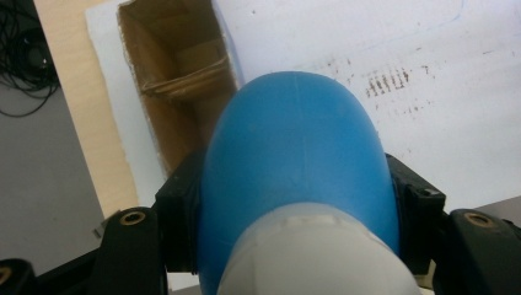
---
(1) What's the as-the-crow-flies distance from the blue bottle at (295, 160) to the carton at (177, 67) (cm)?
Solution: About 40.0 centimeters.
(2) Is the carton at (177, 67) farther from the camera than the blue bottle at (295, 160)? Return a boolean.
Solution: True
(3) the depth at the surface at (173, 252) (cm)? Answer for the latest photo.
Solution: About 7.9 centimeters.
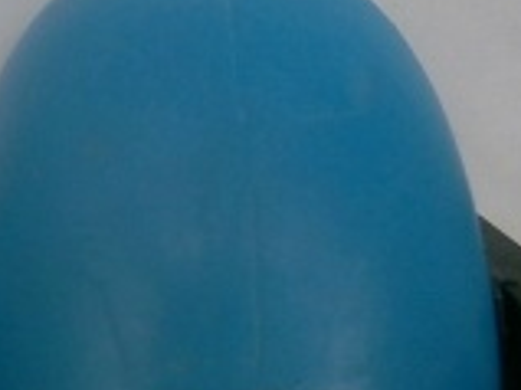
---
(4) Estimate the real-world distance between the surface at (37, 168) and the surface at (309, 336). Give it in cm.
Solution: About 3.5 centimeters.
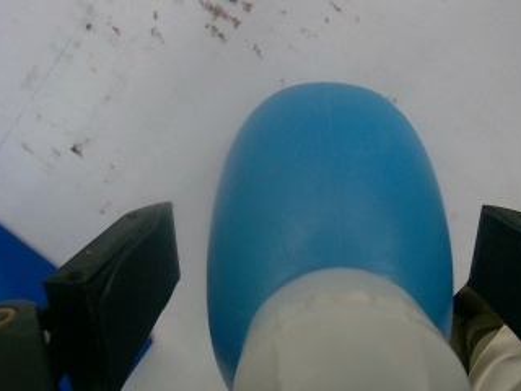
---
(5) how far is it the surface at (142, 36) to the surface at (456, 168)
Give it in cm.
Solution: About 21.4 centimeters.
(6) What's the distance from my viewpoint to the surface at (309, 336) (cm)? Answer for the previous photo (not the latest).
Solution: About 7.4 centimeters.
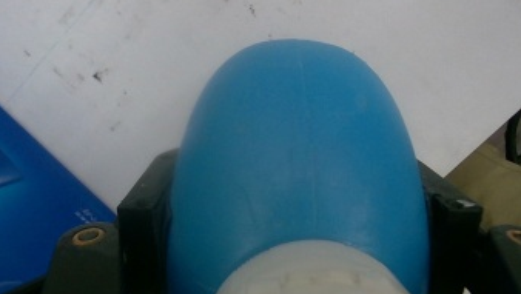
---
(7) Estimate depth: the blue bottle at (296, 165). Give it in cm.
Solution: About 7.6 centimeters.
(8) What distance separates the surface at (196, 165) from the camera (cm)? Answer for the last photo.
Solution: About 8.3 centimeters.
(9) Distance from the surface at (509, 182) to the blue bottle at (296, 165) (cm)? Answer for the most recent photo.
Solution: About 43.5 centimeters.
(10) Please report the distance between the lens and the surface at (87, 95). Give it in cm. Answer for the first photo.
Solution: About 47.3 centimeters.
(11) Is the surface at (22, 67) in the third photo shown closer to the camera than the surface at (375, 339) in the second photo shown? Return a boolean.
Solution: False
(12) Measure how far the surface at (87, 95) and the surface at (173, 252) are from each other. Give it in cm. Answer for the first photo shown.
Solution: About 50.1 centimeters.
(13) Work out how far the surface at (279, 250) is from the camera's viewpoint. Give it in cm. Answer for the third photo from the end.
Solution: About 7.6 centimeters.
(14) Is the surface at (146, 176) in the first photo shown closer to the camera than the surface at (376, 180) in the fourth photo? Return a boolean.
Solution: False
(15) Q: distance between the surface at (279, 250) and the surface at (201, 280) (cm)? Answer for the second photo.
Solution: About 0.9 centimeters.
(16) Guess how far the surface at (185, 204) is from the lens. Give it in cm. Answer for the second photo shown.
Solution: About 7.6 centimeters.
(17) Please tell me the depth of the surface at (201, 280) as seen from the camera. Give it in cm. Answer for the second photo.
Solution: About 7.3 centimeters.
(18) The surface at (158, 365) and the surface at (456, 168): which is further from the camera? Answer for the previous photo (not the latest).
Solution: The surface at (158, 365).
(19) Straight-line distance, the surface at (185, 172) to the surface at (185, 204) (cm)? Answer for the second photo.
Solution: About 0.4 centimeters.
